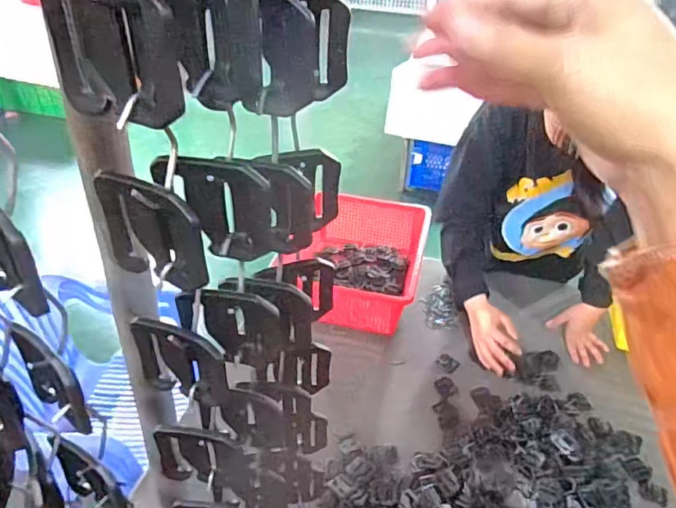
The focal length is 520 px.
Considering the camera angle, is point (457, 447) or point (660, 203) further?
point (457, 447)

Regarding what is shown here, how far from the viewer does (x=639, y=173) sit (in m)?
0.20

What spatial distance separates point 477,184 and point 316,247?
0.52 meters

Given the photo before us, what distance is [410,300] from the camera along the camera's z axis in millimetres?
1051

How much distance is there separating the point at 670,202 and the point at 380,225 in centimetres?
121.1

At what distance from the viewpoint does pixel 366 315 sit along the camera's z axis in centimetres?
109.9

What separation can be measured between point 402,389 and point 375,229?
517 millimetres

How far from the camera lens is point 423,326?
1152 mm

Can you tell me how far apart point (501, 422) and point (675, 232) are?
81.4 centimetres

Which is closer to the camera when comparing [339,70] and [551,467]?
[339,70]

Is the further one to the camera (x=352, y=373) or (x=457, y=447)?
(x=352, y=373)

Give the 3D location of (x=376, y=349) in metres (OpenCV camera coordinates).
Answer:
(0.082, 0.201, 1.088)

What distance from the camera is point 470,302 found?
109.5 centimetres

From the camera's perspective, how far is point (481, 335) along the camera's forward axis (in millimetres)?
1044

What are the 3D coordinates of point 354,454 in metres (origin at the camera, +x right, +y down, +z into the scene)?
(0.030, 0.346, 0.895)

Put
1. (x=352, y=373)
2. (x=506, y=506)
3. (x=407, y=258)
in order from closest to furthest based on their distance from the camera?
(x=506, y=506) → (x=352, y=373) → (x=407, y=258)

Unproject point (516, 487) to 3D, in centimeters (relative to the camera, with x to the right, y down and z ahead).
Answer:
(27.3, 35.5, 78.5)

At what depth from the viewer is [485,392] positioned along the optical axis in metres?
1.02

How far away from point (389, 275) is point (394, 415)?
0.40 m

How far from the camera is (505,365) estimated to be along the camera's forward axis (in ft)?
3.30

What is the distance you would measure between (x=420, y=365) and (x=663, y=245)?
0.89 meters

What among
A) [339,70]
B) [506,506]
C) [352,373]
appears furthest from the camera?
[352,373]

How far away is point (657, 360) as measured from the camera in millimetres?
211
